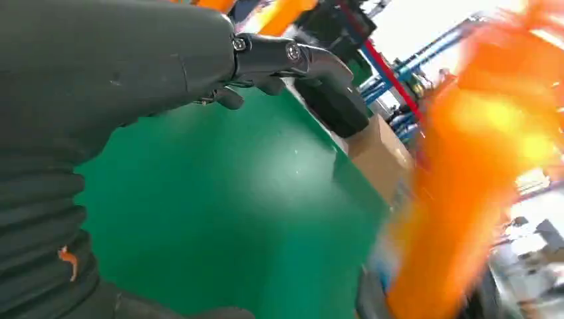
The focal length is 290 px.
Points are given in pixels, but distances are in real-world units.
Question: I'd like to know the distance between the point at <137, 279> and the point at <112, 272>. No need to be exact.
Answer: About 2 cm

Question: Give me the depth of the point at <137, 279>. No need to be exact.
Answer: About 25 cm

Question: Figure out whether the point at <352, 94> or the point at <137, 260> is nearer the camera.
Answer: The point at <137, 260>

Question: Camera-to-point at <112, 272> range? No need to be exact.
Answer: About 24 cm

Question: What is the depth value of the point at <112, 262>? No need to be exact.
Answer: About 24 cm

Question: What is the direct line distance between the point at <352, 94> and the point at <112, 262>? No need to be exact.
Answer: About 78 cm

